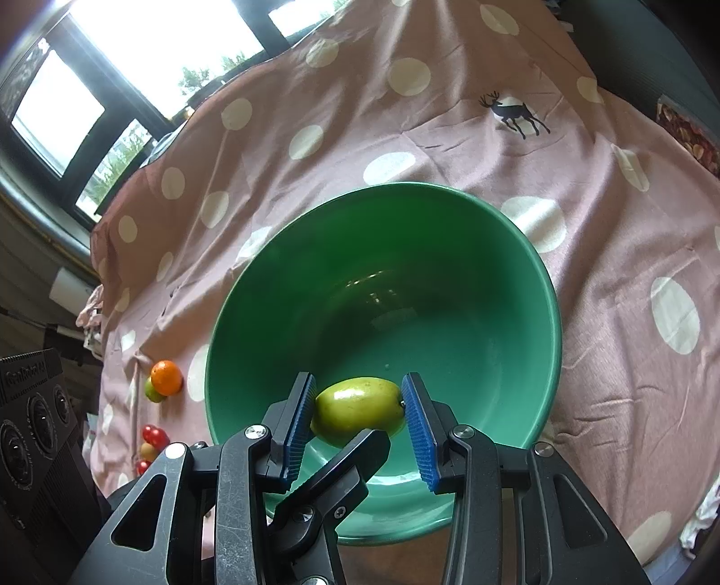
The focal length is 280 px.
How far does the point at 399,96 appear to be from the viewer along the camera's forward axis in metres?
0.326

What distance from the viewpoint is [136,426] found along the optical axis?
0.279 meters

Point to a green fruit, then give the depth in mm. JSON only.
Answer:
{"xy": [357, 412], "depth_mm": 114}

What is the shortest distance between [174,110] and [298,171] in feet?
3.375

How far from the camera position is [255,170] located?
405mm

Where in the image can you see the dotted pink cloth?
[607, 180]

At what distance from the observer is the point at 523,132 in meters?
0.250

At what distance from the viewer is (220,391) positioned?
0.161 meters

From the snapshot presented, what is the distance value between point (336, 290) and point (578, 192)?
25.9 cm

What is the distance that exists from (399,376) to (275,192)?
337mm

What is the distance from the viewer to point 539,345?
10.2 centimetres

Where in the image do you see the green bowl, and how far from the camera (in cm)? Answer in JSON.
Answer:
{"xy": [495, 234], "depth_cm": 13.2}

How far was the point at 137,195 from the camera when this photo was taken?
443 millimetres

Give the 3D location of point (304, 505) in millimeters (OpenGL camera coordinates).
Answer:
(-17, -62, -71)

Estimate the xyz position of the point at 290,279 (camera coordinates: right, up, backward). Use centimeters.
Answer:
(-5.4, 2.3, -21.4)

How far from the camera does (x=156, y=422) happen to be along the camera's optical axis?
0.295 meters

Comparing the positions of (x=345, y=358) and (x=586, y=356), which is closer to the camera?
(x=586, y=356)

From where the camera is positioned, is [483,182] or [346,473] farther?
[483,182]

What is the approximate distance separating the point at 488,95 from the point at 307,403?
0.430 metres

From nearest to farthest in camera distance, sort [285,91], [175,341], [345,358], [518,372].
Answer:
[518,372] → [345,358] → [175,341] → [285,91]
